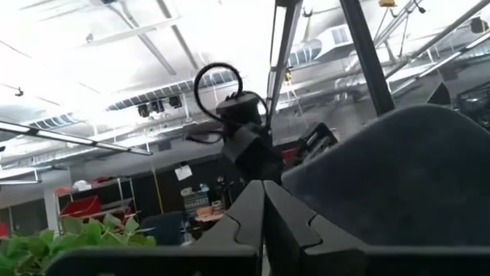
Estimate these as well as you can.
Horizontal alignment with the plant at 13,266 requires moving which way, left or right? Left.
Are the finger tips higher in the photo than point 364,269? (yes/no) Yes.
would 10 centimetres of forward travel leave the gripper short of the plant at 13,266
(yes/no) Yes.
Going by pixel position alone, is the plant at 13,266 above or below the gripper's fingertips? Below.
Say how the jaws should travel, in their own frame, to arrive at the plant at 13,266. Left: 26.7 centimetres / down: 17.7 centimetres / forward: 14.6 centimetres.
